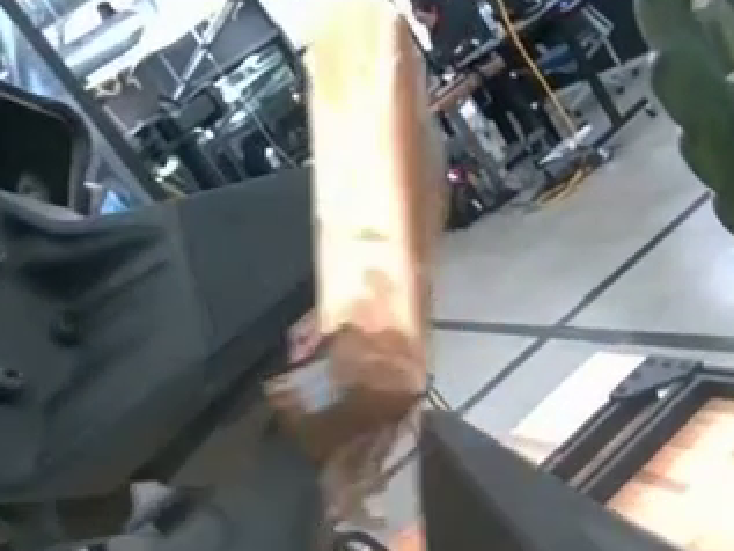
Of point <617, 211> and point <15, 438>, the one sitting further away is point <617, 211>.
The actual distance between point <542, 172> and point <584, 144> is close to 30.6 centimeters.
distance from point <617, 211> to point <702, 427> is roughly 340.9 centimeters
From where the picture was taken, point <702, 427> is about 62.8 centimeters away.
